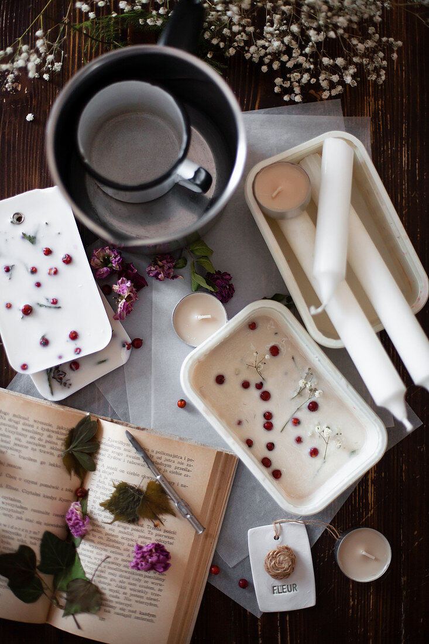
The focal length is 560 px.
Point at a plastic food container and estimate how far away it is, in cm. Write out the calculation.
Pixel: (325, 375)
Endpoints: (223, 327), (350, 483)
Size in the image = sqrt((350 - 223)^2 + (483 - 327)^2) = 201 px
True size ≈ 13.5 cm
Depth = focal length * true size / size in the image = 560 * 13.5 / 201 = 37.6 cm
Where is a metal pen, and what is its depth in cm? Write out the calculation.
Pixel: (166, 486)
Endpoints: (125, 431), (201, 533)
Size in the image = sqrt((201 - 125)^2 + (533 - 431)^2) = 127 px
True size ≈ 8.8 cm
Depth = focal length * true size / size in the image = 560 * 8.8 / 127 = 38.8 cm
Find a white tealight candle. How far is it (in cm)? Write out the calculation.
Pixel: (363, 554)
Endpoints: (335, 545), (390, 562)
Size in the image = sqrt((390 - 335)^2 + (562 - 545)^2) = 58 px
True size ≈ 4.0 cm
Depth = focal length * true size / size in the image = 560 * 4.0 / 58 = 38.6 cm
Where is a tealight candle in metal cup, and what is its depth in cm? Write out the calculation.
Pixel: (282, 190)
Endpoints: (261, 169), (303, 210)
Size in the image = sqrt((303 - 261)^2 + (210 - 169)^2) = 59 px
True size ≈ 3.9 cm
Depth = focal length * true size / size in the image = 560 * 3.9 / 59 = 37.0 cm
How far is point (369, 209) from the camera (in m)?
0.390
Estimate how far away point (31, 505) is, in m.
0.386
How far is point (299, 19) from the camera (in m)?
0.403
